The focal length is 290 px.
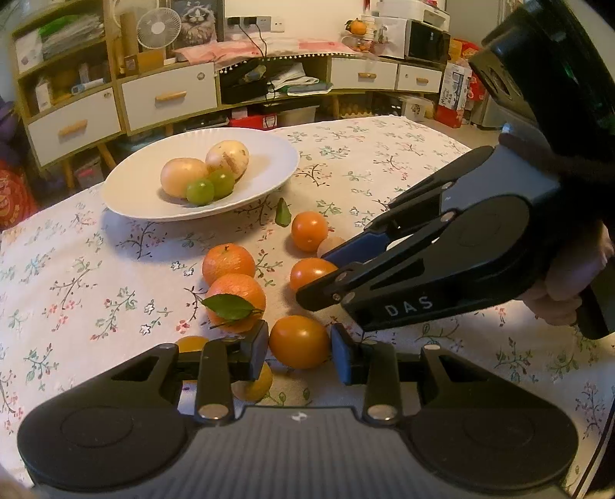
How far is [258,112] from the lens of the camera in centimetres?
112.2

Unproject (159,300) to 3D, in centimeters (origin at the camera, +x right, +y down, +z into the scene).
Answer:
(-10.4, 2.8, 19.5)

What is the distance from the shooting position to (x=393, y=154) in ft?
1.248

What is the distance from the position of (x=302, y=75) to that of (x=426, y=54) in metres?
0.848

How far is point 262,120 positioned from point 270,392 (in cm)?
121.2

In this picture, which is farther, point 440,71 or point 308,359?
point 440,71

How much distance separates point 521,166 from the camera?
0.091 meters

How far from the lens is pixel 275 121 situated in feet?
3.848

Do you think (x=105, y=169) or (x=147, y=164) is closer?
(x=147, y=164)

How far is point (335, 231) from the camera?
252mm

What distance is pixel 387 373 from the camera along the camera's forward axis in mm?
78

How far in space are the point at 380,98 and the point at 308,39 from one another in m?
0.601

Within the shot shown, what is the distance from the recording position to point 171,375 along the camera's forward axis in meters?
0.080

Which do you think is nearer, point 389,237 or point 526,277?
point 526,277

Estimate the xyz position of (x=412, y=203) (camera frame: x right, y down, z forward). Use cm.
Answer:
(6.8, -3.6, 16.1)

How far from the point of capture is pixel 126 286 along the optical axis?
0.666 ft

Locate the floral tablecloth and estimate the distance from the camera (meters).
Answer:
(77, 268), 0.210 meters

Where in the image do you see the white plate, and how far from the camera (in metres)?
(127, 192), 0.251 metres

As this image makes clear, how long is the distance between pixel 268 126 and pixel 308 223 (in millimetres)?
1109
